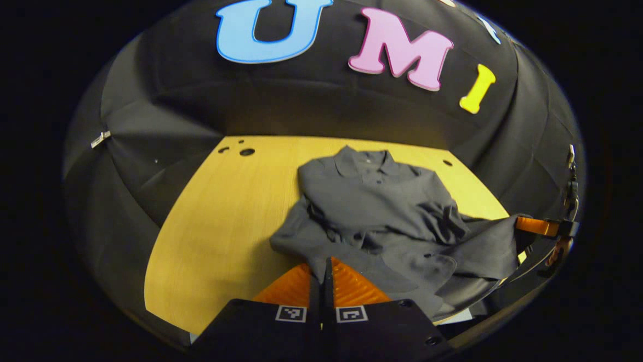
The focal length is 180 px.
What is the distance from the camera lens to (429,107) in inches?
20.95

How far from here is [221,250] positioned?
0.27 metres

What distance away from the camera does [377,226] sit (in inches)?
11.73

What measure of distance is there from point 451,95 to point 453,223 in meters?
0.58

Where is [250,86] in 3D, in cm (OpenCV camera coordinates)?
(-22.2, -33.7, 44.3)

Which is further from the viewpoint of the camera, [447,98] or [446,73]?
[447,98]

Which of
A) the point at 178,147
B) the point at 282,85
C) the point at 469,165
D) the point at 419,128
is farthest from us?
the point at 469,165

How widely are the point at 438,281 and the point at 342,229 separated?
8.47 inches

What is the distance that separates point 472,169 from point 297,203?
3.309 feet

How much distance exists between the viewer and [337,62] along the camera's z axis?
40.2cm

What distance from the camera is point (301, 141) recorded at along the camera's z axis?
2.091 ft

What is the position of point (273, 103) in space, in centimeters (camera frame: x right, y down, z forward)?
(-15.8, -29.0, 51.6)

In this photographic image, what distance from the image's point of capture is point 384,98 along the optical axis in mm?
512

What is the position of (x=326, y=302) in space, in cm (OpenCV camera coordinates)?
(0.3, 7.8, 7.7)

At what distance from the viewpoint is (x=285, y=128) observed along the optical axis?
61.2 cm

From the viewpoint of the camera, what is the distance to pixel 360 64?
1.333ft

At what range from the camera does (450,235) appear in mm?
274

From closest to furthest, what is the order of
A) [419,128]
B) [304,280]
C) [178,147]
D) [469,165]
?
[304,280]
[178,147]
[419,128]
[469,165]

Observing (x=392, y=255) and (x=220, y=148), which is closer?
(x=392, y=255)

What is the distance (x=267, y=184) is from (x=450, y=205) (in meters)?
0.45

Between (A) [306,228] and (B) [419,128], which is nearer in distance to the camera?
(A) [306,228]

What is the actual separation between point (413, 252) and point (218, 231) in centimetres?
38.9

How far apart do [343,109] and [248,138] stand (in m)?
0.38
